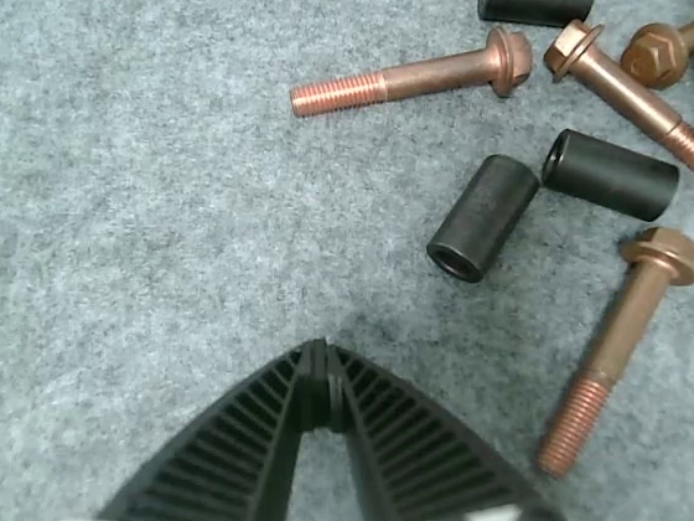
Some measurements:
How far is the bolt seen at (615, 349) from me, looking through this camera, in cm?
Maybe 15.0 centimeters.
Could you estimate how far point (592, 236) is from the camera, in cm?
I'd estimate 16.9 centimeters.
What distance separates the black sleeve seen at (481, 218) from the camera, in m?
Depth: 0.153 meters.
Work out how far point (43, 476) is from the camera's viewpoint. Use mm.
Close to 146 millimeters.
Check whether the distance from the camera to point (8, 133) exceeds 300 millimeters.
no
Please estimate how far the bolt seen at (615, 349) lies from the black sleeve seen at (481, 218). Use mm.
They're about 50 millimeters apart.
